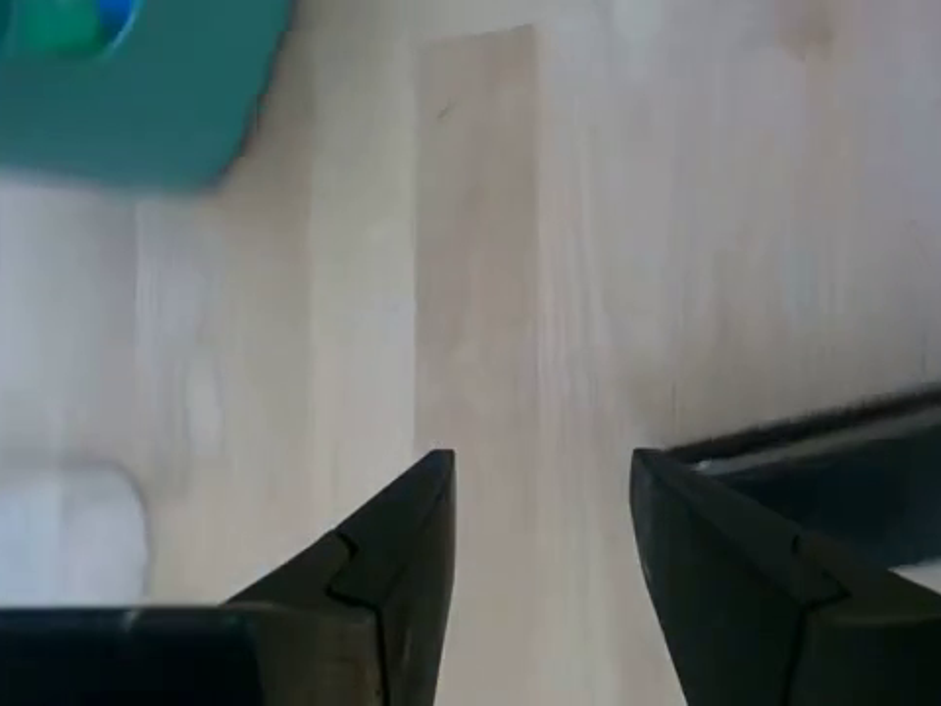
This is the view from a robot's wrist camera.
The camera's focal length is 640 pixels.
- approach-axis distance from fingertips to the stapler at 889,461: 3.0 centimetres
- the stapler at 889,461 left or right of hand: right
